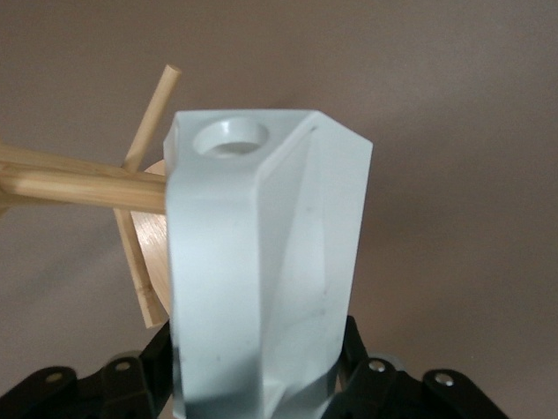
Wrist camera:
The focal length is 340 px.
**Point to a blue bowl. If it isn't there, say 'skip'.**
skip

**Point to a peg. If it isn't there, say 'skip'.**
(77, 188)

